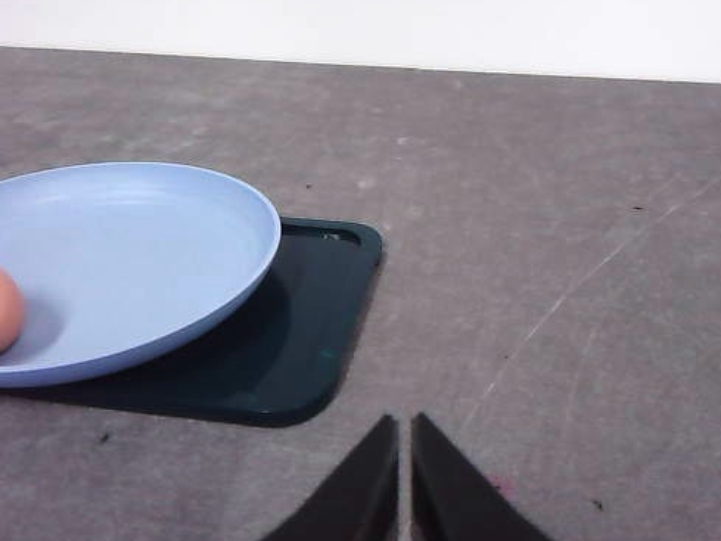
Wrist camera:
**Question:** Work out how far the point at (558,31) is from the camera's viewpoint.
**Answer:** about 25.8 inches

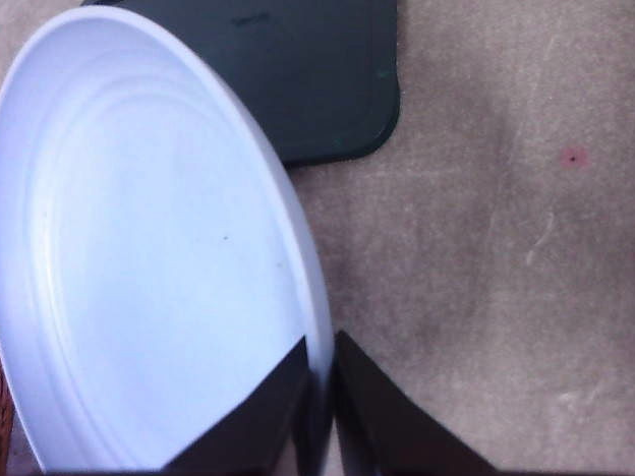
**Question:** Work out how far the point at (611,402) is from the camera's viewpoint.
**Answer:** about 6.6 inches

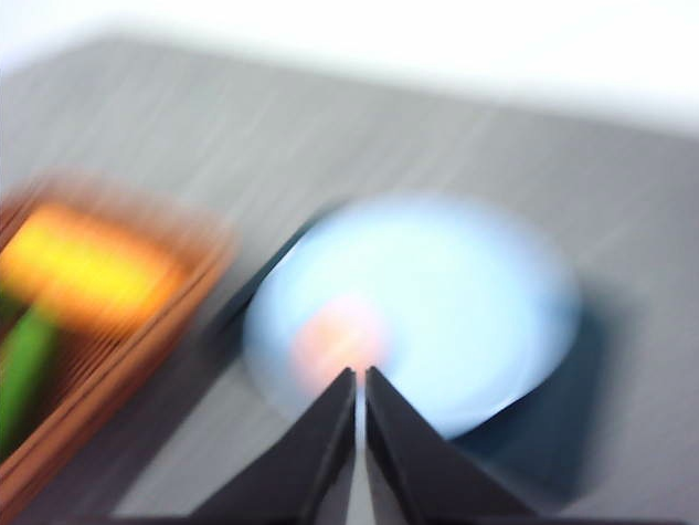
**Question:** Work out how far the point at (286,364) is from the camera's viewpoint.
**Answer:** about 13.2 inches

